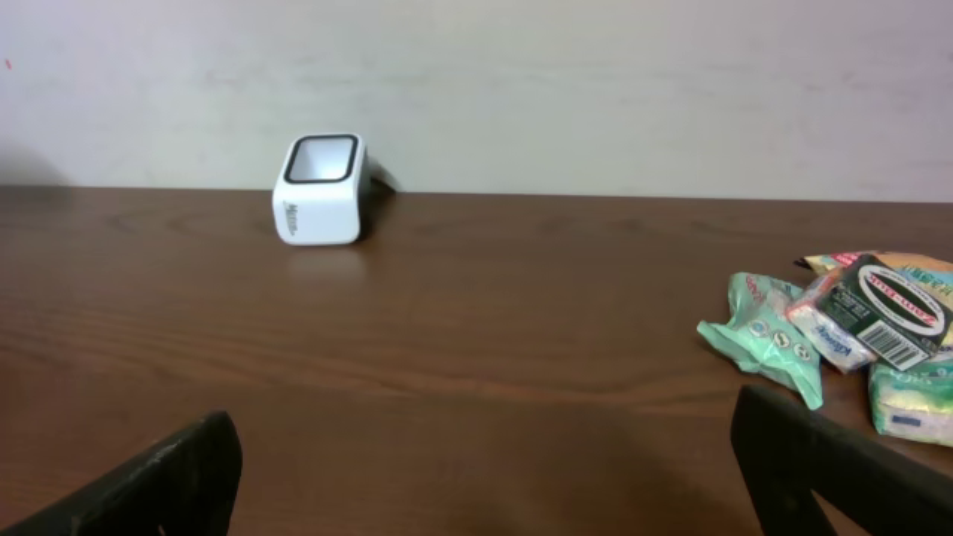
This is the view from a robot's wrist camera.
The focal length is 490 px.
> how far sideways is the teal packet at pixel (912, 395) from the tool tip
1. 259mm to the right
2. 259mm to the left
1
> Approach-axis distance from fingertips to the teal packet at pixel (912, 395), please.
1. 81mm
2. 156mm
2
